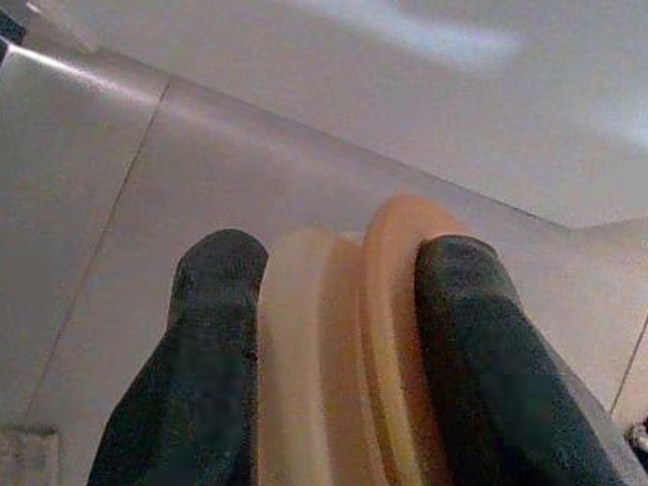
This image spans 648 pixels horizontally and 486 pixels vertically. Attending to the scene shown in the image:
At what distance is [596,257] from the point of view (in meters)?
0.638

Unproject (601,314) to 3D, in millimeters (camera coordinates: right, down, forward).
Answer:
(282, 73, 634)

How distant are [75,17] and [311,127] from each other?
0.876 ft

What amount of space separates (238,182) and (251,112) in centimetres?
8.0

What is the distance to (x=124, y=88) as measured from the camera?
2.209 ft

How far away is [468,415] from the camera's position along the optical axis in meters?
0.064

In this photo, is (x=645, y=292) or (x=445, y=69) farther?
(x=645, y=292)

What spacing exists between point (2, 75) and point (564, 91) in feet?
2.009

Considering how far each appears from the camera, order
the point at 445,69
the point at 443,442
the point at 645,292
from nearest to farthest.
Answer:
the point at 443,442
the point at 445,69
the point at 645,292

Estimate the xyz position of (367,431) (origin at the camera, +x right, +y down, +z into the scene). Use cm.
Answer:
(0.5, 2.1, 6.8)

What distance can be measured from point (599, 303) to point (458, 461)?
2.068ft

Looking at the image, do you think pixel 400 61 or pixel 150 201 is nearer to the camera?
pixel 400 61

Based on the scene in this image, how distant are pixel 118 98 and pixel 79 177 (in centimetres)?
9.9

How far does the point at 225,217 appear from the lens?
0.668 metres

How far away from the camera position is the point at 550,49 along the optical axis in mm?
300

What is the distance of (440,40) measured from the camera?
33.5 centimetres

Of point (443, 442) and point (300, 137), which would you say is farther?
point (300, 137)

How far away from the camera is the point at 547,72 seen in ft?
1.064

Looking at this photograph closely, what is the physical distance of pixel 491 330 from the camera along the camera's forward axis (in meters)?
0.068

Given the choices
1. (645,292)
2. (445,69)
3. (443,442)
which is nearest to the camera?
(443,442)

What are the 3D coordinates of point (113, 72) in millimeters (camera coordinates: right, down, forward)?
(-239, -195, 674)

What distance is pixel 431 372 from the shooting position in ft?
0.235

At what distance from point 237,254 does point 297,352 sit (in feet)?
0.062
